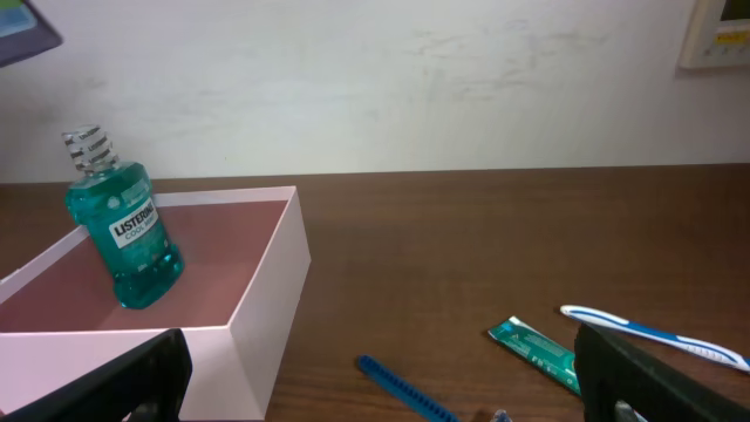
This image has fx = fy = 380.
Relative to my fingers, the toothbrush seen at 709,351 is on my right.
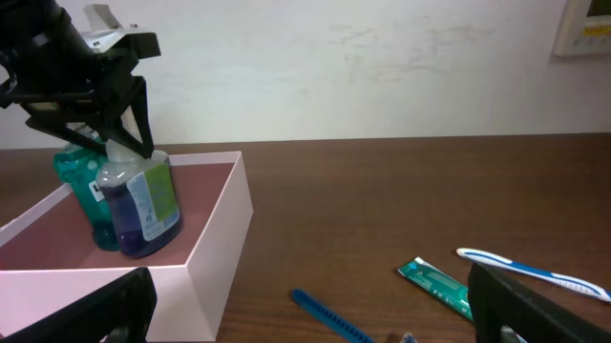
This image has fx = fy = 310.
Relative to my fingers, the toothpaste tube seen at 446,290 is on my right.
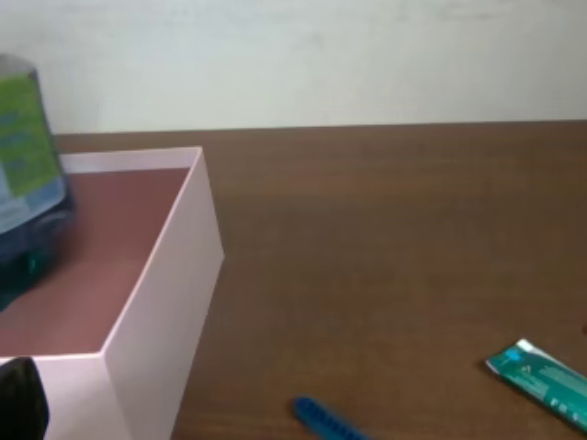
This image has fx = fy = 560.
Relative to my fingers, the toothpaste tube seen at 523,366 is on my right.
